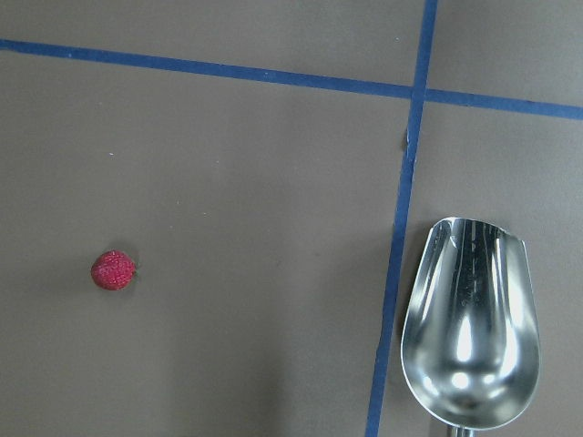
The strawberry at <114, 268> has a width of 1 inch.
